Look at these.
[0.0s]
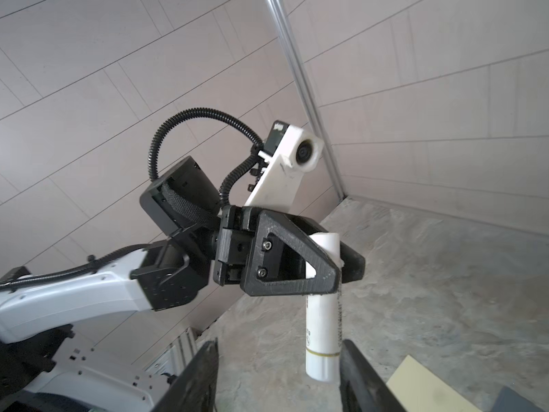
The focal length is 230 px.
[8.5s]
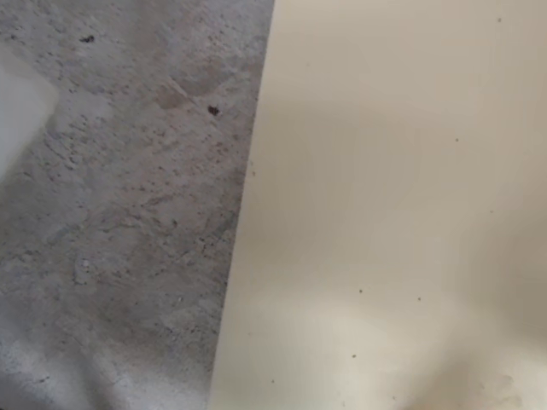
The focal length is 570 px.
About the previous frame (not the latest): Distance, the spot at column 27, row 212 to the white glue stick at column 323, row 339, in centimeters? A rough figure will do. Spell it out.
Seventy-one centimetres.
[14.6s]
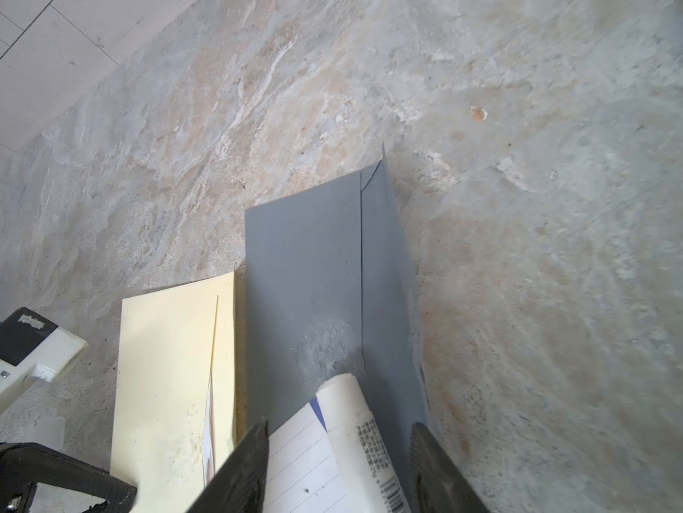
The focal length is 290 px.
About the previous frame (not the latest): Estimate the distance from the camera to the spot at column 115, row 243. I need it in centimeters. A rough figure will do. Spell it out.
Seventeen centimetres.
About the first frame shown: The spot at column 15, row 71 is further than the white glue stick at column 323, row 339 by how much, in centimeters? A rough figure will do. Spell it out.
Thirty-four centimetres.
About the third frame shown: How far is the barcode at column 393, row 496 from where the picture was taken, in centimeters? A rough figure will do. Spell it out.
Eleven centimetres.
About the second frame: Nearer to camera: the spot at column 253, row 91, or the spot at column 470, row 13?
The spot at column 470, row 13.
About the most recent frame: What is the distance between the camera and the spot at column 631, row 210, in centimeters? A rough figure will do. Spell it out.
Fourteen centimetres.
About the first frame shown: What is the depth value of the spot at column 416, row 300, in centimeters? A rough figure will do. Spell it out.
Forty-eight centimetres.
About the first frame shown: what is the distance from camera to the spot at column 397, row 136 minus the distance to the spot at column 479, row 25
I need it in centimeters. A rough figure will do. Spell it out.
Twenty-three centimetres.
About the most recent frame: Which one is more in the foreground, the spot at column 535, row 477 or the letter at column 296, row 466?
The spot at column 535, row 477.
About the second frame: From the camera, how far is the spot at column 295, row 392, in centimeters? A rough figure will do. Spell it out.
Fifteen centimetres.
